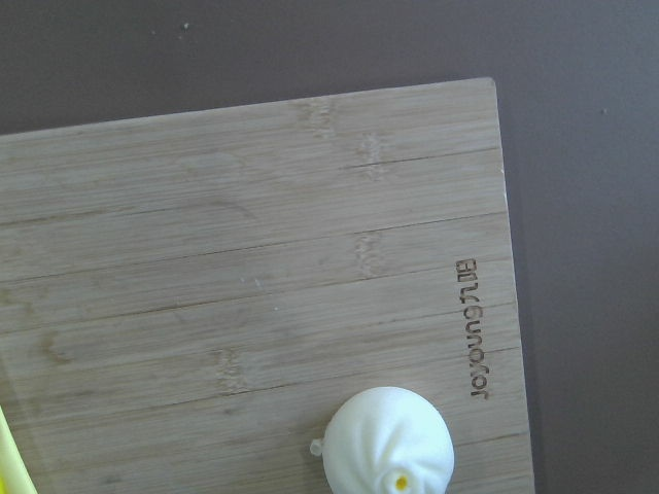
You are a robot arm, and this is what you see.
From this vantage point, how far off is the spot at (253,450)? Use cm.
23.5
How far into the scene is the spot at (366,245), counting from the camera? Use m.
0.232
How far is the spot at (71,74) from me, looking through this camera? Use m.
0.217
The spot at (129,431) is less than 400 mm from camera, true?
yes
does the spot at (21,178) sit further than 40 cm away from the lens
no
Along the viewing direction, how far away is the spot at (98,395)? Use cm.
22.2
